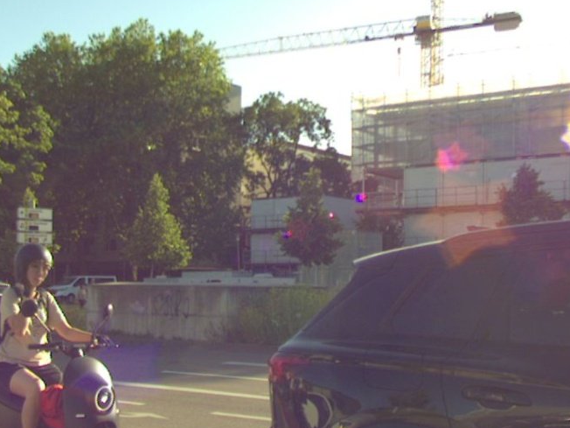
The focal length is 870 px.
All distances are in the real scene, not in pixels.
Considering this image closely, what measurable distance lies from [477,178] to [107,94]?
38440 mm

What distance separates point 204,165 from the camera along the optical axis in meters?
79.3

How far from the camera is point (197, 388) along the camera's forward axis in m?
11.0

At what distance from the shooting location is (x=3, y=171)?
5986 centimetres

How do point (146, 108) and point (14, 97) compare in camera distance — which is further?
point (146, 108)

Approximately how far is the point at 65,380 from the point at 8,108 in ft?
206

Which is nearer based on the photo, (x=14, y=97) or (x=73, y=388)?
(x=73, y=388)

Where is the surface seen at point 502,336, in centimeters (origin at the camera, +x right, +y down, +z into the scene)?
(79, 45, 332)

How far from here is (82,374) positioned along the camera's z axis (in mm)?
5218

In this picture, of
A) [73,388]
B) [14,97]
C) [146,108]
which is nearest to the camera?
[73,388]

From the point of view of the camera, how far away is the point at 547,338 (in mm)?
3209

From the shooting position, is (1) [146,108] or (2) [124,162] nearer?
(2) [124,162]

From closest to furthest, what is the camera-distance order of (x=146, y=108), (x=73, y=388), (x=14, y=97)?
(x=73, y=388) < (x=14, y=97) < (x=146, y=108)

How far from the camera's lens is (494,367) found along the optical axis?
330cm

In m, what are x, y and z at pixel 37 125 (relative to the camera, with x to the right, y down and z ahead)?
(-19.39, -6.67, 66.53)

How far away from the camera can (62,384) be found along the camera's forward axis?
5.69 m

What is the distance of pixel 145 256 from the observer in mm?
41178

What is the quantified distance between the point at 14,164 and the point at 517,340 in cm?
6790

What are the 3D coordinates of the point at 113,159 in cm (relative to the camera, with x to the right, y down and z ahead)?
(-1475, -447, 7339)

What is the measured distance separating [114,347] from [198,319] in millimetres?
11173

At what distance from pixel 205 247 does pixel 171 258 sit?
37199mm

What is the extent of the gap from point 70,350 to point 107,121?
74.5 meters

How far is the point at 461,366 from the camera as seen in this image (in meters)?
3.28
